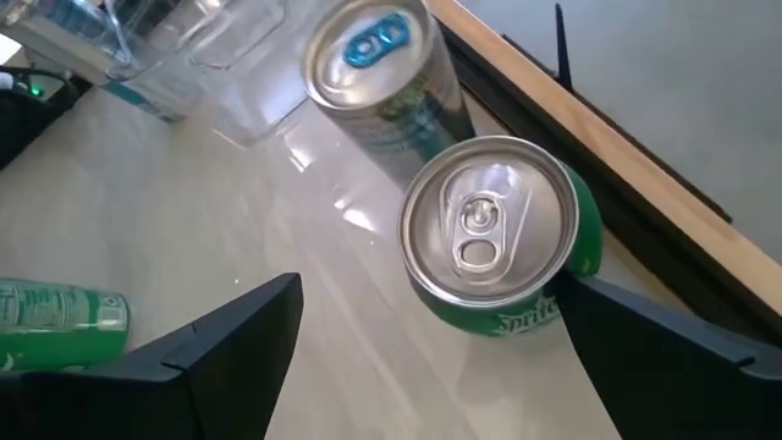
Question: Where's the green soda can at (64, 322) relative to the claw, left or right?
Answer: It's left for the green soda can at (64, 322).

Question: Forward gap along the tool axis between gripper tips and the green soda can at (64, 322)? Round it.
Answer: That'd be 5 in.

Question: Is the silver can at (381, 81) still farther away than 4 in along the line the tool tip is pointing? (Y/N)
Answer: N.

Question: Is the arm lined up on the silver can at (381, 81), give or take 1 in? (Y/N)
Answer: N.

